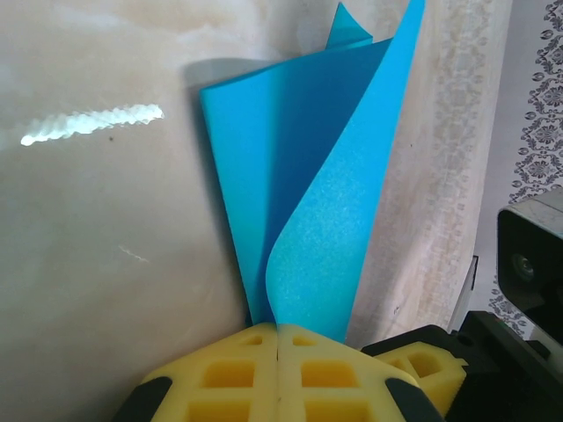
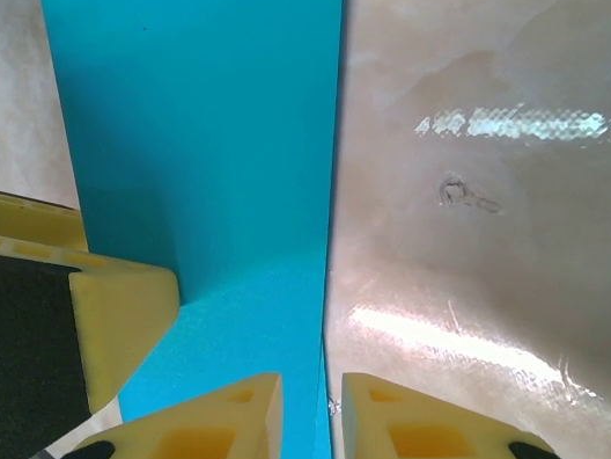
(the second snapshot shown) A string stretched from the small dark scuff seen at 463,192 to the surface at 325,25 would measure 5.4 centimeters.
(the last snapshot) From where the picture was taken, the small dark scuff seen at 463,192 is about 10.4 centimeters away.
